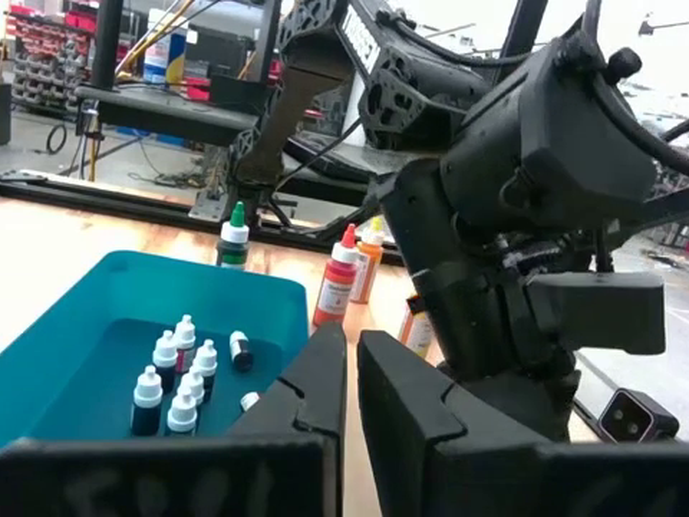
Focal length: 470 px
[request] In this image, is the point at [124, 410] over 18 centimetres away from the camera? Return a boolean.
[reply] true
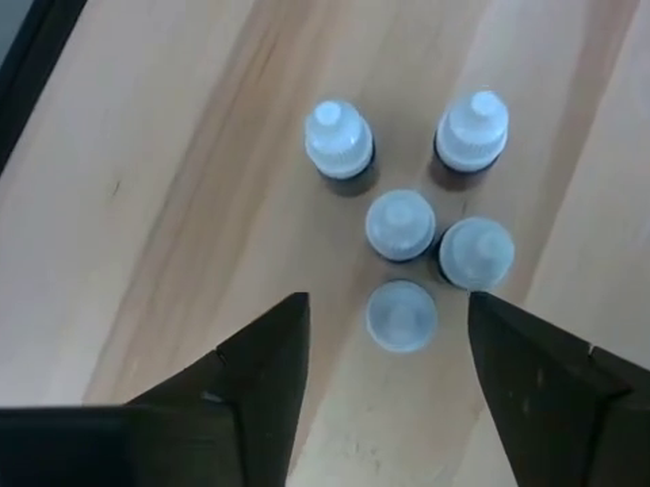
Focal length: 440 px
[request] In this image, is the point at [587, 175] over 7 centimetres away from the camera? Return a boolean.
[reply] true
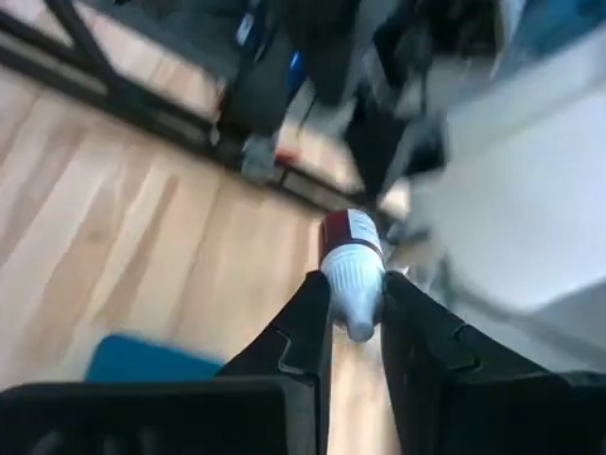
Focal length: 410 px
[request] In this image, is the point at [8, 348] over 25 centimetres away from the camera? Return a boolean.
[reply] true
